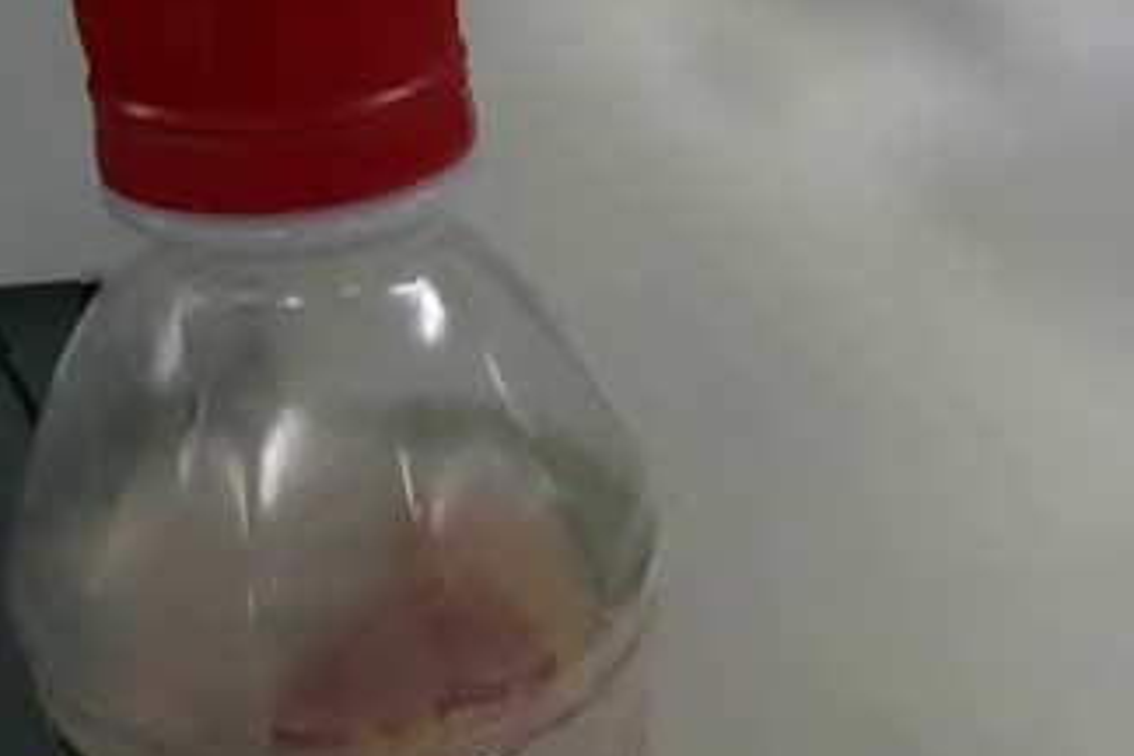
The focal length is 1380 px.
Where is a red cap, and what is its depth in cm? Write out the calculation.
Position in the image: (218, 33)
Endpoints: (87, 54), (455, 6)
Size in pixels = sqrt((455 - 87)^2 + (54 - 6)^2) = 371 px
Actual size: about 2.9 cm
Distance = focal length * actual size / size in pixels = 1380 * 2.9 / 371 = 10.8 cm
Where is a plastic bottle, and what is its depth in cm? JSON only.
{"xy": [337, 610], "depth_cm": 11.4}
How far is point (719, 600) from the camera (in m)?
0.351
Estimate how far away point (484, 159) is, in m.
0.583
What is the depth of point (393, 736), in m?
0.118
